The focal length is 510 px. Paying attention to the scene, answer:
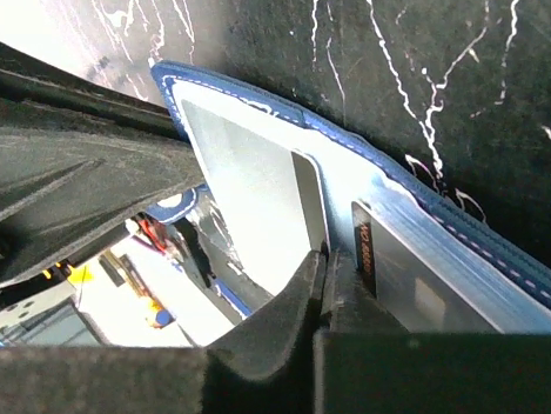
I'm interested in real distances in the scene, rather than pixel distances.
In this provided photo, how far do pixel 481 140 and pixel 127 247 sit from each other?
64.2 centimetres

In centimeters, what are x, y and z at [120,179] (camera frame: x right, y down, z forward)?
(-5.0, -0.9, 17.8)

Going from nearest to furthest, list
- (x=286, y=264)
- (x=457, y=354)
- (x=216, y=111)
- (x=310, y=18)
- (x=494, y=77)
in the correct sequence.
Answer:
(x=457, y=354) < (x=494, y=77) < (x=310, y=18) < (x=216, y=111) < (x=286, y=264)

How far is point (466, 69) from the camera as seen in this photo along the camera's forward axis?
78mm

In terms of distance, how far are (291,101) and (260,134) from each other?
0.040 feet

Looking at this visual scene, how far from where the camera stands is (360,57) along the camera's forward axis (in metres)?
0.098

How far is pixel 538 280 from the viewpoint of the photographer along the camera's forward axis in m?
0.081

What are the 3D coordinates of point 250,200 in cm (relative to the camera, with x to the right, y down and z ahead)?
(-0.7, -0.2, 16.7)

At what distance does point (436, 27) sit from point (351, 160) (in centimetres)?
3.7

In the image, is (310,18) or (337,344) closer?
(337,344)

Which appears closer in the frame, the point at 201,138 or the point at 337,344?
the point at 337,344

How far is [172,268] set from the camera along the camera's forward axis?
0.488m

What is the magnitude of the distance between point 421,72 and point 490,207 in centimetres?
2.9

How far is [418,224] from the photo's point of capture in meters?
0.098

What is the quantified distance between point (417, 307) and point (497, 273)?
30 mm

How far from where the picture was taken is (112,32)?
0.212 meters

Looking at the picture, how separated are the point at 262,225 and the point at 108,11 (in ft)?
0.336

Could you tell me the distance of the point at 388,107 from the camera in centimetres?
10.0

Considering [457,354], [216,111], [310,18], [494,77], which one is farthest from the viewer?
[216,111]

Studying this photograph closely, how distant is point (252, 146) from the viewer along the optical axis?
142 millimetres

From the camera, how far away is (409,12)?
8.1 cm

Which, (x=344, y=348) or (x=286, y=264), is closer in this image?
(x=344, y=348)

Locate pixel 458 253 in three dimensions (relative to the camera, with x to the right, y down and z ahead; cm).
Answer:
(3.4, 0.9, 9.1)
